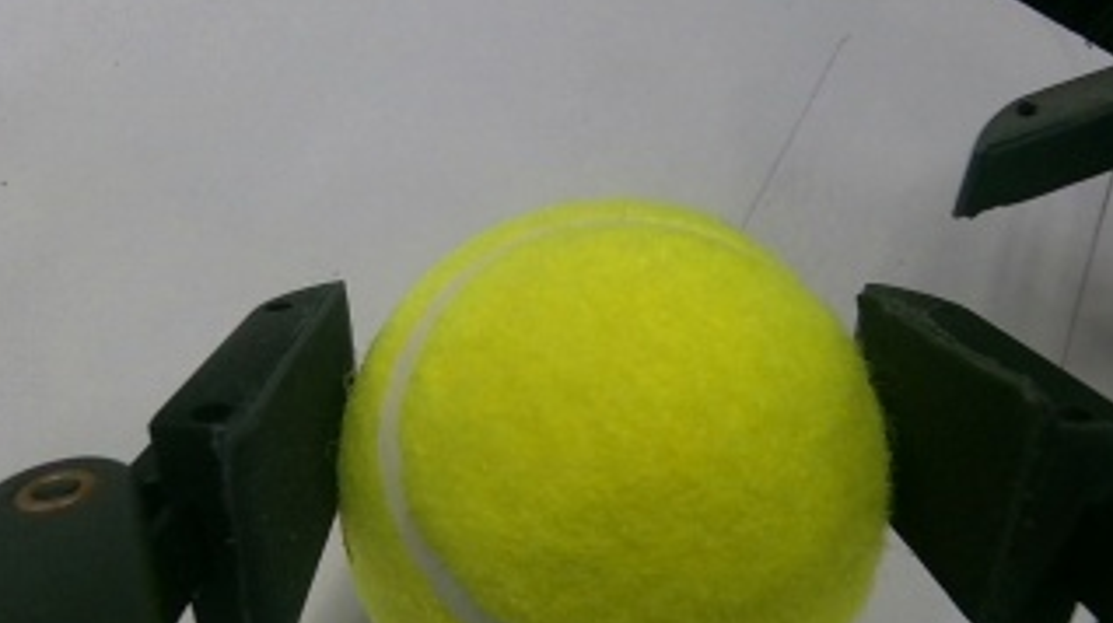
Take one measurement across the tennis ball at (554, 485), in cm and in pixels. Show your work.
True span ≈ 5.2 cm
Edges: (346, 501), (883, 462)
Span in the image = √((883 − 346)² + (501 − 462)²) = 538 px
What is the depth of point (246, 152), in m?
0.168
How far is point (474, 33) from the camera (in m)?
0.197
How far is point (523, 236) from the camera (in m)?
0.073
